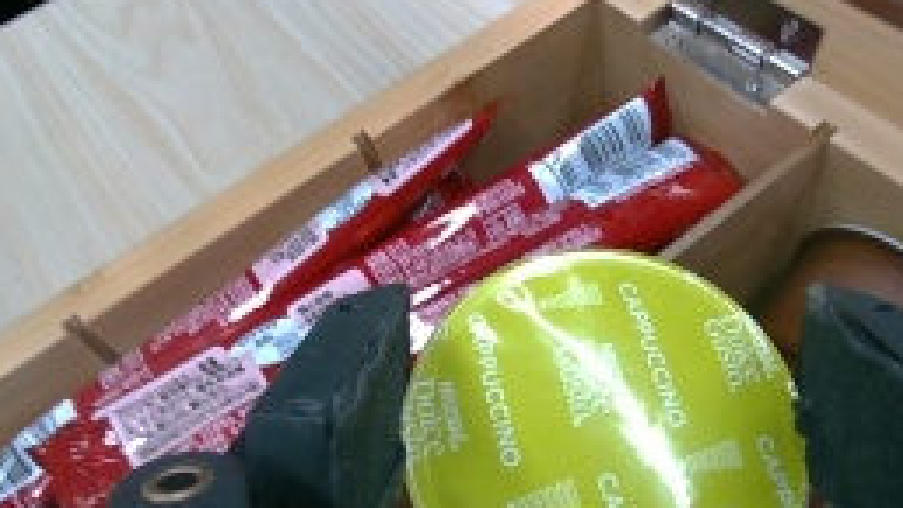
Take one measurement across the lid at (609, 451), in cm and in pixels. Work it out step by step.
Physical size ≈ 4.5 cm
Edge pixels: (407, 451), (803, 451)
Size in pixels = 803 - 407 = 396 px
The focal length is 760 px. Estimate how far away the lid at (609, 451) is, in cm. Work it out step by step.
Distance = focal length × physical size / size in pixels = 760 × 4.5 / 396 = 8.6 cm
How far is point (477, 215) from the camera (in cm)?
16.2
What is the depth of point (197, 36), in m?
0.328
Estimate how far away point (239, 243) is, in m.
0.161
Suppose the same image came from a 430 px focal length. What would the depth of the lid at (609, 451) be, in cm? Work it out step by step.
Distance = focal length × physical size / size in pixels = 430 × 4.5 / 396 = 4.9 cm
